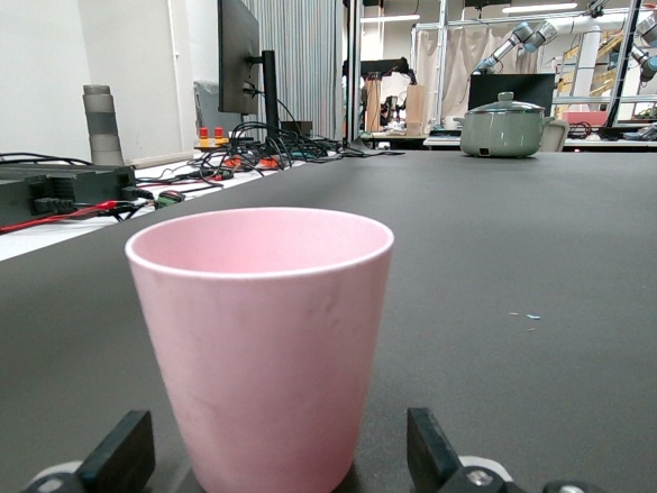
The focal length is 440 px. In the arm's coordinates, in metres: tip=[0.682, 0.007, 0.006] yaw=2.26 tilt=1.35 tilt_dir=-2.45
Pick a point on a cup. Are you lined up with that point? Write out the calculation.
Cup: pixel (262, 336)
Where the gripper would land if lowered vertically: (283, 440)
Error right in the picture ≈ 0.002 m
Error up in the picture ≈ -0.048 m (measured parallel to the ground, though from here the point appears above the landing spot)
Picture right, in the arm's axes = (cos(yaw), sin(yaw)) = (cos(2.26), sin(2.26)) = (-0.636, 0.772)
Picture up, in the arm's axes = (-sin(yaw), cos(yaw)) = (-0.772, -0.636)
Move = error right × picture right + error up × picture up = 0.002 × (-0.636, 0.772) + (-0.048) × (-0.772, -0.636) = (0.036, 0.032) m
Target = tip + move = (0.682, 0.007) + (0.036, 0.032) = (0.718, 0.039) m
Distance to move = √(0.036² + 0.032²) = 0.048 m
Lined up (within 0.02 m)? 0.048 ≥ 0.02, so no
